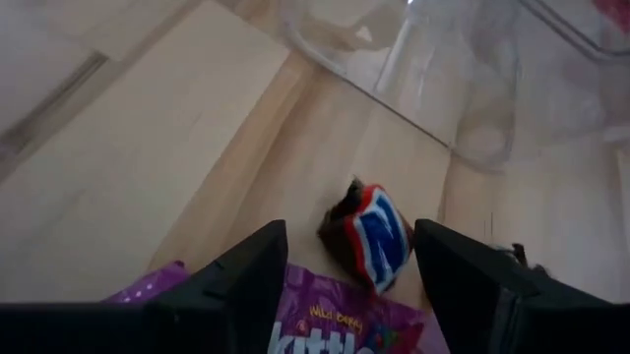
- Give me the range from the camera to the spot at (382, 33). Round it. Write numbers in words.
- seven inches
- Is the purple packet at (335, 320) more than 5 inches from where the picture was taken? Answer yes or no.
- no
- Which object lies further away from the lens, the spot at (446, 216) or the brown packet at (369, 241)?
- the spot at (446, 216)
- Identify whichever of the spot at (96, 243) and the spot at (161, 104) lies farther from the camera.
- the spot at (161, 104)
